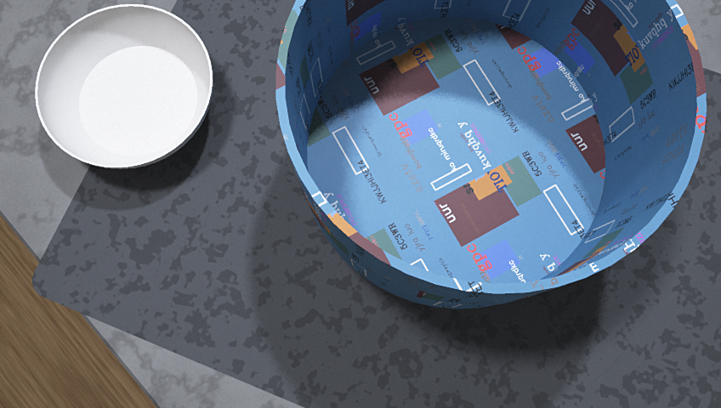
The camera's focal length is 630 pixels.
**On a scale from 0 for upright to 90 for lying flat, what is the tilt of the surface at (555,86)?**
90°

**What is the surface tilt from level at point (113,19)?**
67°

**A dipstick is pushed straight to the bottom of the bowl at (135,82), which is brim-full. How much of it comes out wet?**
2 cm

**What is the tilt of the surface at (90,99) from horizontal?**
0°

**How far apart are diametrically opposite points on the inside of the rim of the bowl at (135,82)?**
9 cm

